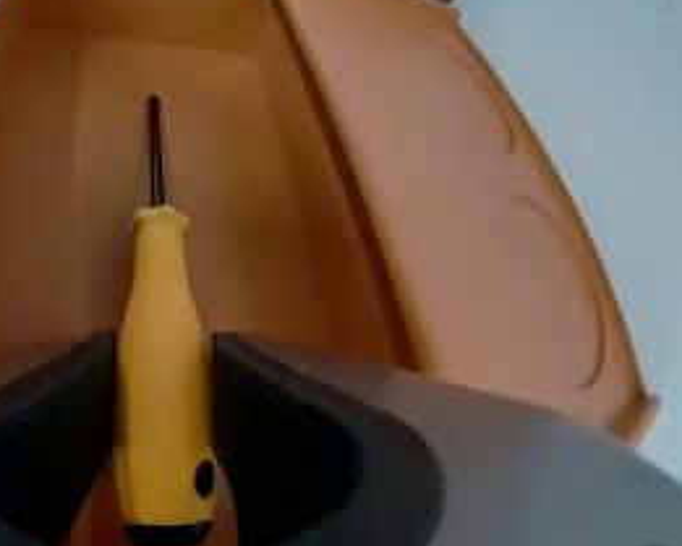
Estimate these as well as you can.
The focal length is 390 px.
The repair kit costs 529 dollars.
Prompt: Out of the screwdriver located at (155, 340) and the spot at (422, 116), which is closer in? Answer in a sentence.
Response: That would be the screwdriver located at (155, 340).

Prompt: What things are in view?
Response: A screwdriver, an orange container, gripper fingers and a pale surface.

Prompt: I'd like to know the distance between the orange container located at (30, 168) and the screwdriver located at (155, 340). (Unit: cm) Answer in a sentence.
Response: The distance is about 8.4 centimetres.

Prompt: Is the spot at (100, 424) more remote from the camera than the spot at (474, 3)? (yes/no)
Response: No

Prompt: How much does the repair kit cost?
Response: The repair kit costs 529 dollars.

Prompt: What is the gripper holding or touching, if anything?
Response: The gripper is holding a yellow-handled screwdriver.

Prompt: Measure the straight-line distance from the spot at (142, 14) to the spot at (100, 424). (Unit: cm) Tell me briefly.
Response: approx 18.1 centimetres

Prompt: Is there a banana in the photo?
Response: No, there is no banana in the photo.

